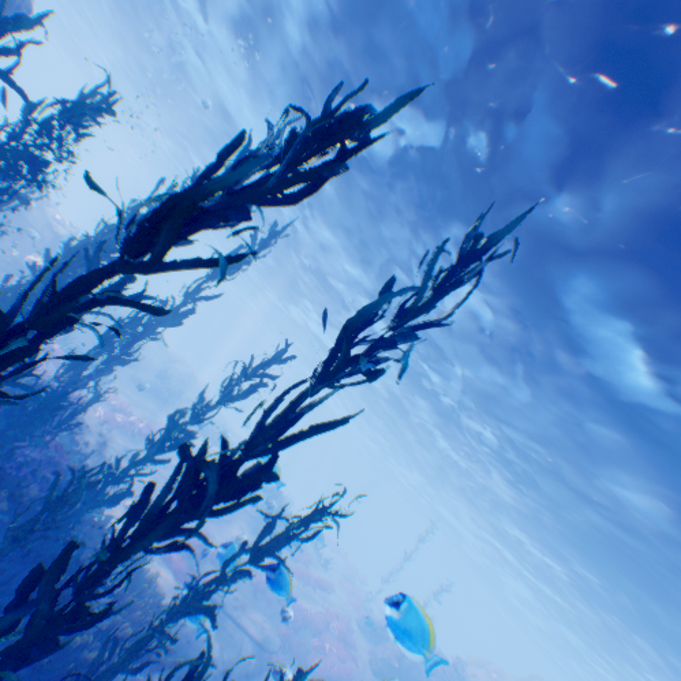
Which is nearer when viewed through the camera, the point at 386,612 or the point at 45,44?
the point at 386,612

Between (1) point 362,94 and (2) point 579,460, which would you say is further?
(2) point 579,460

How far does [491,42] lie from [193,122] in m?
22.3

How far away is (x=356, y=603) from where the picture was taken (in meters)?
27.5

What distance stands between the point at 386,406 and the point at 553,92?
28250 millimetres

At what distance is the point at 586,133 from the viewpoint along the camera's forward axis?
7.54m

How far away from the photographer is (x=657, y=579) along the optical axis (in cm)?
1677

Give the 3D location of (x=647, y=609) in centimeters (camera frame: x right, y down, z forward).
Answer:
(1288, 1133, 1944)

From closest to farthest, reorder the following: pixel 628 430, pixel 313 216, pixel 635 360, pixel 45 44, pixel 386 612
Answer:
pixel 386 612, pixel 635 360, pixel 628 430, pixel 313 216, pixel 45 44

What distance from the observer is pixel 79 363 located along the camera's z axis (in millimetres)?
8725

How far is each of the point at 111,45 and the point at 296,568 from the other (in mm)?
35428

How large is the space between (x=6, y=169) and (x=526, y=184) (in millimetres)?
9058

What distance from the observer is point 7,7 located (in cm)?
848

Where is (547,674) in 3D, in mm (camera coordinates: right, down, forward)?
(31004, 50360, 68597)

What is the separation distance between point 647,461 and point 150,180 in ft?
220

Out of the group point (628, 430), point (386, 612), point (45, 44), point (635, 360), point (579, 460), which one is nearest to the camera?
point (386, 612)

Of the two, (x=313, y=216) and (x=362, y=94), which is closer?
(x=362, y=94)

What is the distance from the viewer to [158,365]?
28304 millimetres

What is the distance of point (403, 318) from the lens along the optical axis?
4010 mm

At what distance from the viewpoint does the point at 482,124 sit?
906 centimetres

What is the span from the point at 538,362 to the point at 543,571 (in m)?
22.4

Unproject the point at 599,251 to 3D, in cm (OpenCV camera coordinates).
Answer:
(508, -176, 895)

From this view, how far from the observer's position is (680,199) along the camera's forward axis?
7114 millimetres
